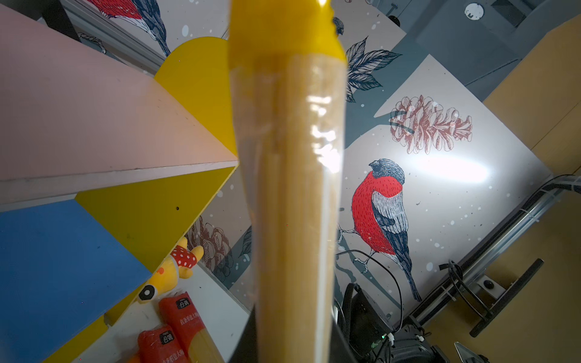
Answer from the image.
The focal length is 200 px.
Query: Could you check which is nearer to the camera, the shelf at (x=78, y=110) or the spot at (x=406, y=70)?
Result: shelf at (x=78, y=110)
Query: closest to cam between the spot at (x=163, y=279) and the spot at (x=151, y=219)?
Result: spot at (x=151, y=219)
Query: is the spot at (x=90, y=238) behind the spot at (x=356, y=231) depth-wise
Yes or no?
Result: no
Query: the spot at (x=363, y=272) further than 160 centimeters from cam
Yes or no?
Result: no
